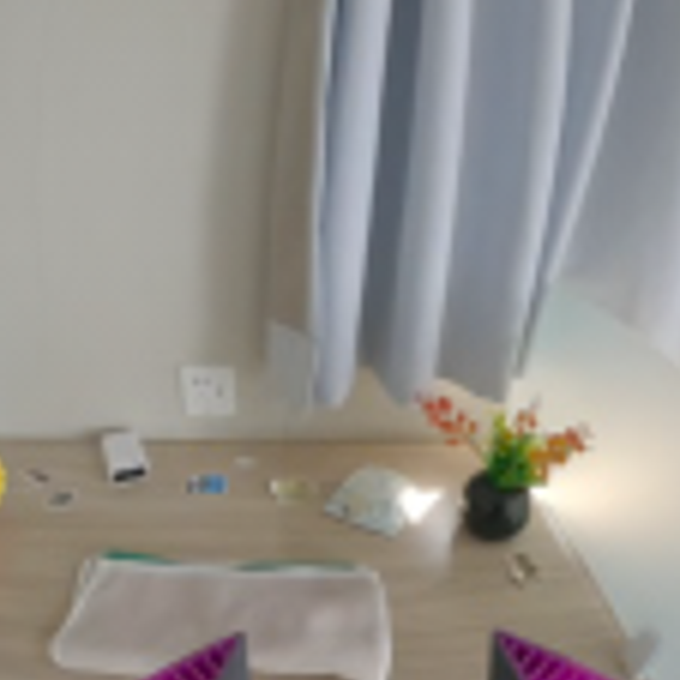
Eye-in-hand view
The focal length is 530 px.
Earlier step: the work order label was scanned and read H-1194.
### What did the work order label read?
H-1194

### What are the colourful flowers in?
A round black vase.

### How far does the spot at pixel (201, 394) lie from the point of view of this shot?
0.849 m

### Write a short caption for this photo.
A gripper reaches over a wooden table with a folded cloth, small items and a vase of flowers beside a grey curtain.

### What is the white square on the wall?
It is a power outlet.

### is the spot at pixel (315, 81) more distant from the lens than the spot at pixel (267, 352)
no

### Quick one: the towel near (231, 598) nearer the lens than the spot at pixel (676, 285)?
yes

